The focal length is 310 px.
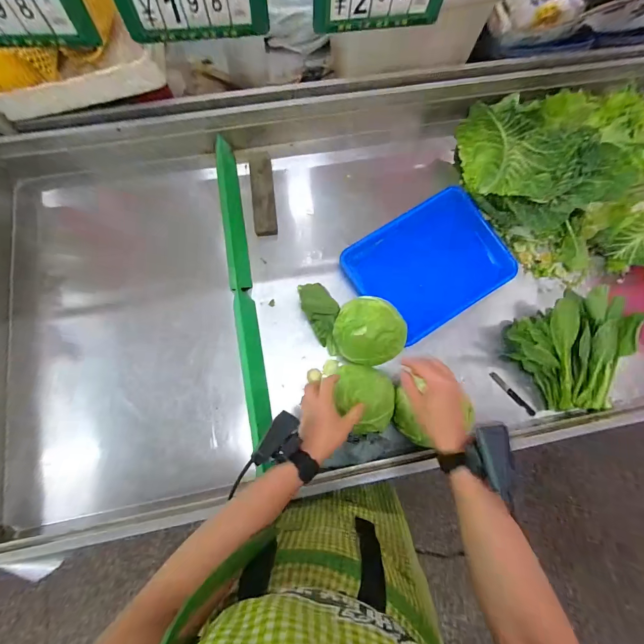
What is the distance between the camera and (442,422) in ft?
1.30

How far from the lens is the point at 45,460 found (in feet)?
2.04

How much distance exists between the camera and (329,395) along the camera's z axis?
469 millimetres

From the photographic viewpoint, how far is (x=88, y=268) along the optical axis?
0.74 m

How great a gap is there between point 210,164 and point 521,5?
79.0 cm

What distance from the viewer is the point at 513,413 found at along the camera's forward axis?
64.2 cm

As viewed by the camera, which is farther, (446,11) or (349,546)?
(446,11)

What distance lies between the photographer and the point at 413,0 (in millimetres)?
546

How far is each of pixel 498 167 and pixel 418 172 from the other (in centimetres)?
17.3

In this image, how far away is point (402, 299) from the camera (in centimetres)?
70.2

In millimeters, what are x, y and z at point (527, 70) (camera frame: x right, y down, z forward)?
(510, -625, 777)

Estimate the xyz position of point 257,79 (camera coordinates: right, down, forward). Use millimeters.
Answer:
(-163, -616, 794)

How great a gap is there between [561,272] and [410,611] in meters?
0.72

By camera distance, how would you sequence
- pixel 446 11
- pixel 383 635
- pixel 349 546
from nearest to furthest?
pixel 383 635 < pixel 349 546 < pixel 446 11

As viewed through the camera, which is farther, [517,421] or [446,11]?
[446,11]

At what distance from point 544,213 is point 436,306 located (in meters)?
0.30

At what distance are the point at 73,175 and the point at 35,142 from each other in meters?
0.08

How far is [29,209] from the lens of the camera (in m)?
0.69

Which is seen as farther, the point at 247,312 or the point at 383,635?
the point at 247,312

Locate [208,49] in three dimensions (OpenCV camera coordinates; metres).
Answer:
(-0.287, -0.690, 0.792)

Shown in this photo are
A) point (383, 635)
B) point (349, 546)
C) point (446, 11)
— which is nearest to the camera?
point (383, 635)

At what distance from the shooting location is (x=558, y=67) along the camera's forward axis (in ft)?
2.54

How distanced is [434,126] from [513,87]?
199 mm
